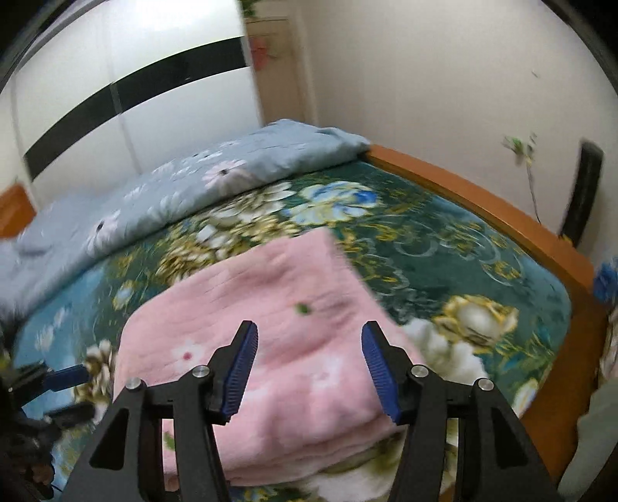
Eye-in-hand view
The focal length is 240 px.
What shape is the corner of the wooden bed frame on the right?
The corner of the bed frame is rounded.
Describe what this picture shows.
A pink piece of fabric lies on a bed with a dark green floral cover, with black and blue gripper fingers in front and a white wardrobe with a black stripe behind.
Does the spot at pixel (323, 294) appear deeper in the image than the green floral blanket near (443, 247)? Return a boolean.
False
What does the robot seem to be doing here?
It seems to be handling or folding a piece of cloth.
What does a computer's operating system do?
It manages the computer's hardware and lets other programs run.
i need the depth for the spot at pixel (300, 103)
Report lengths in mm. A rough figure will do. Tell me briefly.
Somewhere near 2835 millimetres.
